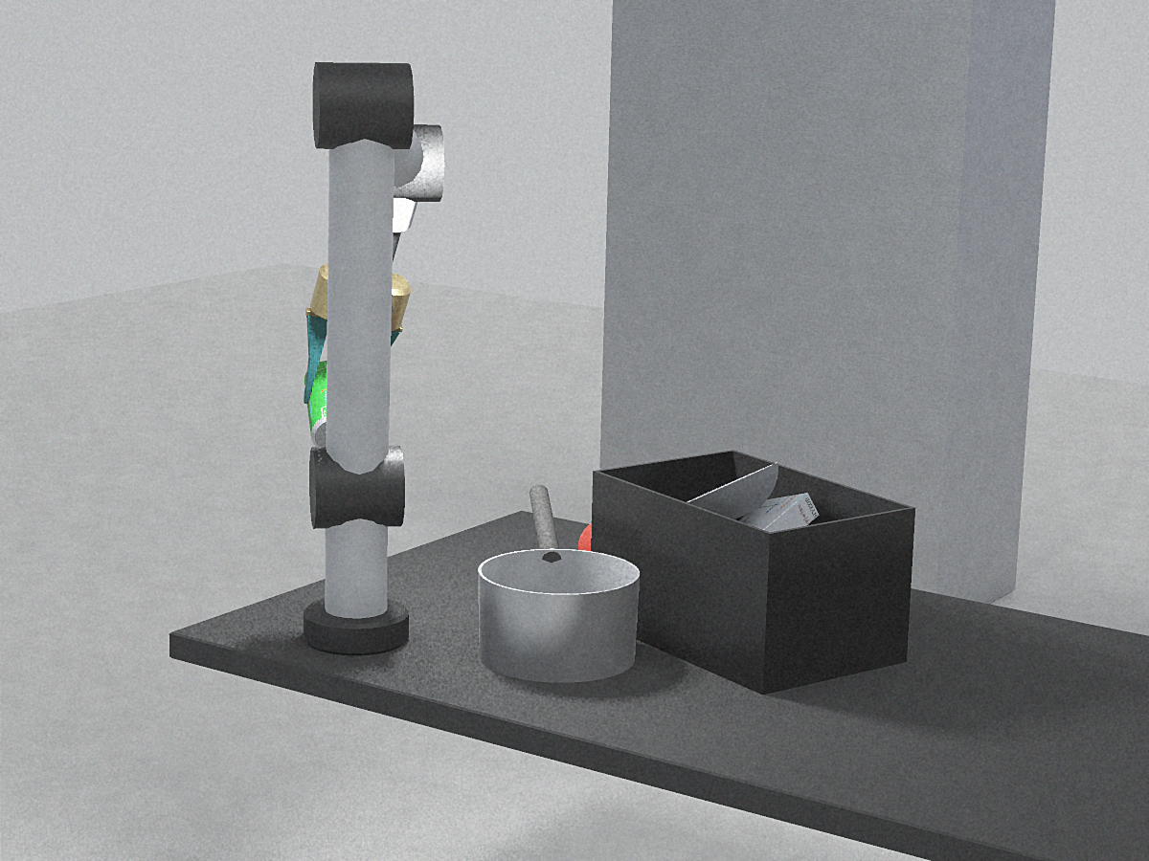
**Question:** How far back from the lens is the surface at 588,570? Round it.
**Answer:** 8ft.

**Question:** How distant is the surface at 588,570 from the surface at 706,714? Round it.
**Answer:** About 1ft.

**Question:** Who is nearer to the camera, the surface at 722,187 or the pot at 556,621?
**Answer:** The pot at 556,621 is in front.

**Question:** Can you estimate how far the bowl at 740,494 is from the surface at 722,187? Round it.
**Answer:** It comes to 7ft.

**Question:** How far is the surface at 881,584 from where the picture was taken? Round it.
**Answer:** Close to 8ft.

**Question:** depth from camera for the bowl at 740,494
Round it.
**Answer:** Somewhere near 8ft.

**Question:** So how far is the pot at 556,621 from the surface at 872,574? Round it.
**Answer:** About 1ft, straight-line.

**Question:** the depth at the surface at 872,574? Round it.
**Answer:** The camera is 8ft from the surface at 872,574.

